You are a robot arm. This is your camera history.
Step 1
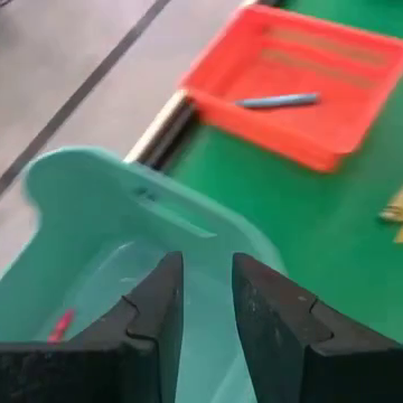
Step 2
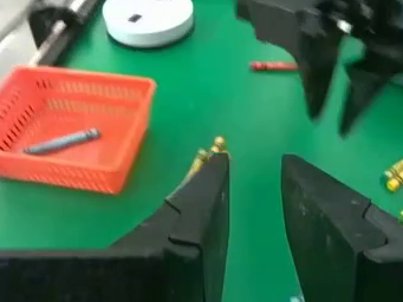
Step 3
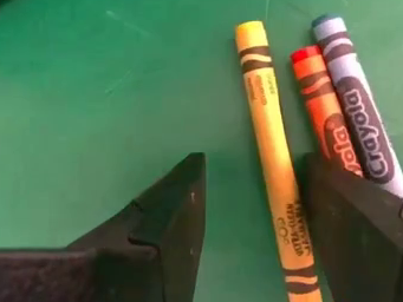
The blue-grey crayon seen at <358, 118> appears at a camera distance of 9.6 centimetres.
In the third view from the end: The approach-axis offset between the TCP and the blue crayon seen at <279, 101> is 25.5 centimetres.
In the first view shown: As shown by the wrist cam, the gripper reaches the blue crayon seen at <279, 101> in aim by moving up.
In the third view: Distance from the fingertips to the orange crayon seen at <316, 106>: 2.6 centimetres.
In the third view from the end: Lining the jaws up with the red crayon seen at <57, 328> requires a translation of 10.8 centimetres to the left and 14.2 centimetres down.
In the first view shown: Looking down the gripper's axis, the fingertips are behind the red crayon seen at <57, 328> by 14.8 centimetres.
